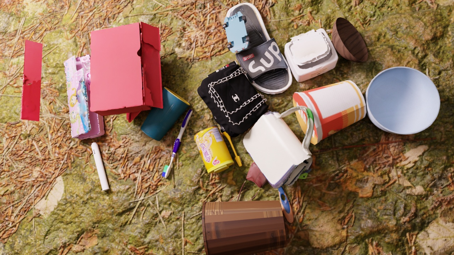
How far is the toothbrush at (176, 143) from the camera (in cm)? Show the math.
Edges: (191, 109), (163, 177)
Real size across the view ≈ 18.7 cm
Size in pixels = sqrt((191 - 163)^2 + (177 - 109)^2) = 74 px
Focal length ≈ 330 px
Distance = focal length * real size / size in pixels = 330 * 18.7 / 74 = 83.4 cm
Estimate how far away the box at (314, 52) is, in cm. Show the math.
Edges: (288, 63), (333, 44)
Real size across the view ≈ 11.5 cm
Size in pixels = sqrt((333 - 288)^2 + (63 - 44)^2) = 49 px
Distance = focal length * real size / size in pixels = 330 * 11.5 / 49 = 77.4 cm
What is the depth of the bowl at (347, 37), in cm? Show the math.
Edges: (334, 23), (364, 61)
Real size across the view ≈ 11.5 cm
Size in pixels = sqrt((364 - 334)^2 + (61 - 23)^2) = 48 px
Distance = focal length * real size / size in pixels = 330 * 11.5 / 48 = 79.1 cm
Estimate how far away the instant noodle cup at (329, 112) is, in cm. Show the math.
Edges: (298, 121), (360, 91)
Real size across the view ≈ 15.6 cm
Size in pixels = sqrt((360 - 298)^2 + (121 - 91)^2) = 69 px
Distance = focal length * real size / size in pixels = 330 * 15.6 / 69 = 74.6 cm
